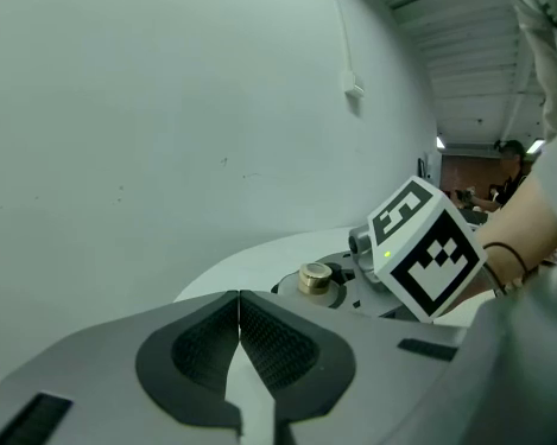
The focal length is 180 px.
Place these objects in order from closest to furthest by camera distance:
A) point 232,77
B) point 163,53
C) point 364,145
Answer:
point 163,53, point 232,77, point 364,145

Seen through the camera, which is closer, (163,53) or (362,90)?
(163,53)

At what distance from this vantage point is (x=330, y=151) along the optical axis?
0.627m

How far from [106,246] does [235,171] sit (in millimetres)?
384

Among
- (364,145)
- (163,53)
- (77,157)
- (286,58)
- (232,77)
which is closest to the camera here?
(77,157)

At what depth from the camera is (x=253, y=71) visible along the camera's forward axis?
40.0 cm

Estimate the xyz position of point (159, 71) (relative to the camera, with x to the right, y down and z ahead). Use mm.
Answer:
(-258, -353, 272)

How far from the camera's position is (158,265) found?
394mm

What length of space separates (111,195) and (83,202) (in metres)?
0.071

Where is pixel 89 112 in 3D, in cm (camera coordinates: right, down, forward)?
(-39.6, -24.0, 20.9)

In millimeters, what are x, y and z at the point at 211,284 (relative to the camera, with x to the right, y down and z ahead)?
(-116, 114, 300)

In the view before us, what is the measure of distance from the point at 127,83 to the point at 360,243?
51.8 cm

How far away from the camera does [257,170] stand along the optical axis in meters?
0.483

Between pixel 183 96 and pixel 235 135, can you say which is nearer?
pixel 183 96

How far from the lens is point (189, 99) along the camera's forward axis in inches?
13.09

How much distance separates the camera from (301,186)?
58.6cm

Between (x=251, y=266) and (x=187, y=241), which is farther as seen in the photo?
(x=187, y=241)

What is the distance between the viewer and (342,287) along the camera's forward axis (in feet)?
0.489

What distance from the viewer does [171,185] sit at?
1.208 feet

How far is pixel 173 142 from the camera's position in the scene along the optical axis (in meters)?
0.344

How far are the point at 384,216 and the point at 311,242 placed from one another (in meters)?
0.433

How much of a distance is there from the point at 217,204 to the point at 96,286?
0.400 meters

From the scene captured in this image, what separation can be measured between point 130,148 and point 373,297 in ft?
1.564
